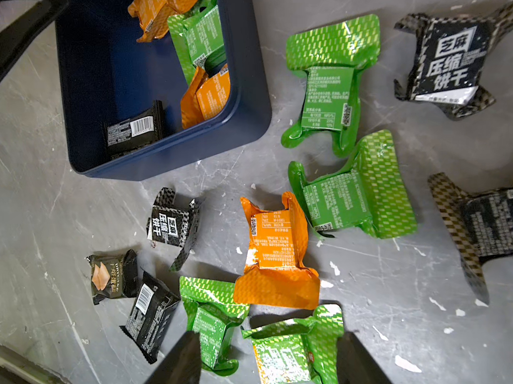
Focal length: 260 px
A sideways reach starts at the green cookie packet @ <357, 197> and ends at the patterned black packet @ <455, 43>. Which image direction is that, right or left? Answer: right
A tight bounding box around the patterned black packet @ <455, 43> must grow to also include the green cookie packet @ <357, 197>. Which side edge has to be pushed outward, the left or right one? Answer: left
